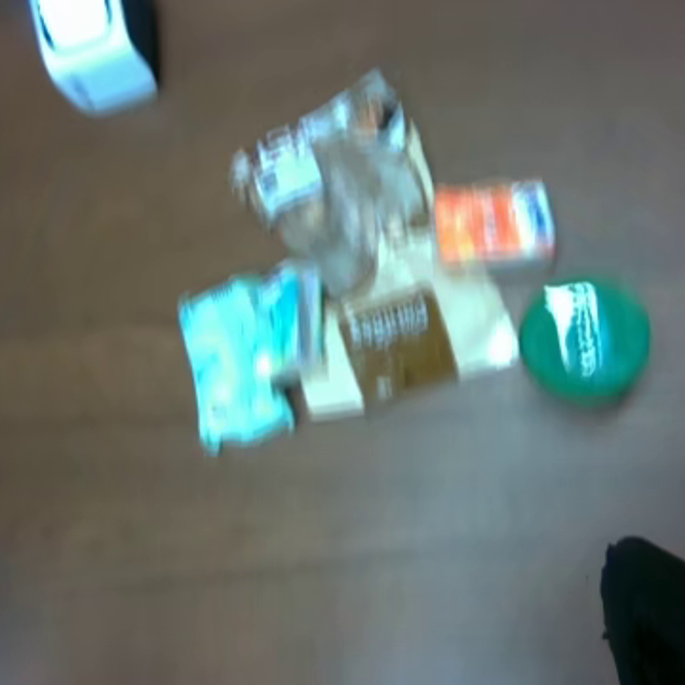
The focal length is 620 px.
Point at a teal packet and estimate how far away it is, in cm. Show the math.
Location: (248, 322)
Edge pixels: (245, 278), (272, 434)
Apparent size = sqrt((272 - 245)^2 + (434 - 278)^2) = 158 px
Actual size ≈ 11.9 cm
Depth = focal length * actual size / apparent size = 620 * 11.9 / 158 = 46.7 cm
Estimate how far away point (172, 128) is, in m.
0.56
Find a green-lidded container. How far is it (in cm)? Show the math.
Location: (587, 330)
Edge pixels: (585, 278), (585, 404)
Apparent size = 404 - 278 = 126 px
Actual size ≈ 6.6 cm
Depth = focal length * actual size / apparent size = 620 * 6.6 / 126 = 32.5 cm
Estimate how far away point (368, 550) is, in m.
0.43
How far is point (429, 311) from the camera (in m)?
0.42
